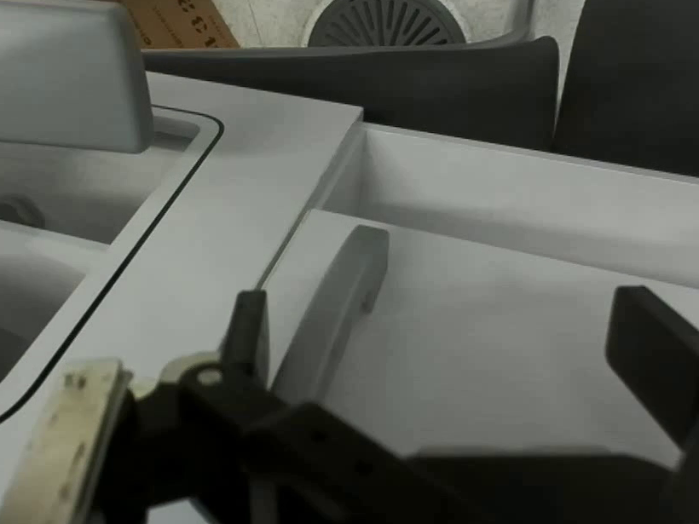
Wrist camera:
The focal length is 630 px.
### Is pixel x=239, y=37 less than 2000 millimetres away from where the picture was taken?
yes

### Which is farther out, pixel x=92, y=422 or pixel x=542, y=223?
pixel x=542, y=223

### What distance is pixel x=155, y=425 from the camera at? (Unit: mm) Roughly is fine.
108

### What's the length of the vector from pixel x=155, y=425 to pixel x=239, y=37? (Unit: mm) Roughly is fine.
877

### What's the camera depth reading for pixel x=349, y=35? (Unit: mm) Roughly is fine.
836

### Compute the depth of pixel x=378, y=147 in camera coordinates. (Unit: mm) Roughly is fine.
352

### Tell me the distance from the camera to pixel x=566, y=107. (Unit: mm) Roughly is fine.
413

